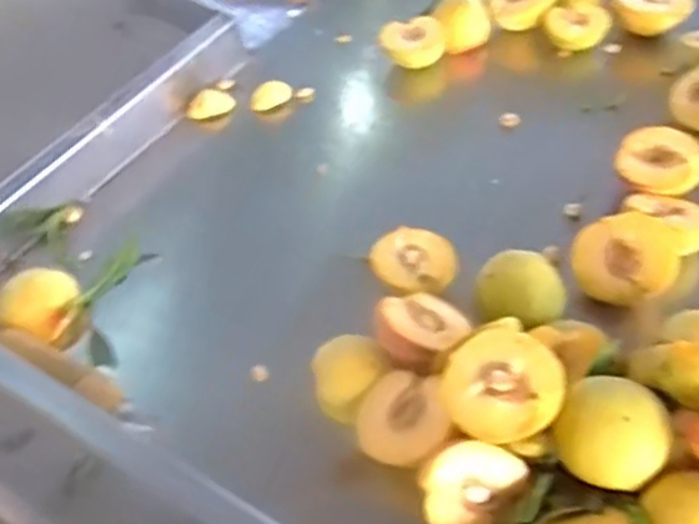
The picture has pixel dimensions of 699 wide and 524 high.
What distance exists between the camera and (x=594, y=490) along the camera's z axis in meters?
0.463

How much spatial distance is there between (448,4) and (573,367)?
0.466 metres

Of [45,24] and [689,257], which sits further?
[45,24]

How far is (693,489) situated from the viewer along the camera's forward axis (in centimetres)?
44.4

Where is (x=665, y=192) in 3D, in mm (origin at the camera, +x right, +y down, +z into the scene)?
(243, -53, 632)

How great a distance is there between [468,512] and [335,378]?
0.127 metres

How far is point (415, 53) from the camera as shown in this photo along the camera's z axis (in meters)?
0.789

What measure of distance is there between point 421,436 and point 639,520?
12.7cm

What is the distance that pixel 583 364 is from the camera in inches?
19.01

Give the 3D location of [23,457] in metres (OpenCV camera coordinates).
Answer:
(-0.421, 0.252, 1.038)

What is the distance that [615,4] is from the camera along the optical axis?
0.792m

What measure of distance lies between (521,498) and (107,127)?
476 millimetres

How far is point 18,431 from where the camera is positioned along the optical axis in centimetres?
104.3

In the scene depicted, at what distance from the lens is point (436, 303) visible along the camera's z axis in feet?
1.859

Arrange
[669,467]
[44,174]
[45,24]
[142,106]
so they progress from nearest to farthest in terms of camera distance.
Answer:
[669,467] < [44,174] < [142,106] < [45,24]

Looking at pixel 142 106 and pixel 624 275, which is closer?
pixel 624 275

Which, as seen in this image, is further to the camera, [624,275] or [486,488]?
[624,275]

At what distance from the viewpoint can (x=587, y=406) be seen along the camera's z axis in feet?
1.543

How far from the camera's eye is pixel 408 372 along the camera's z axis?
0.527 metres

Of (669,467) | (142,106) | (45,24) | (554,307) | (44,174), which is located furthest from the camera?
(45,24)

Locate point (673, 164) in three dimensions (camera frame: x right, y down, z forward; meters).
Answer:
(0.251, -0.076, 0.636)

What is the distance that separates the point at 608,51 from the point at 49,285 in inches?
21.89

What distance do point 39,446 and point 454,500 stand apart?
29.25 inches
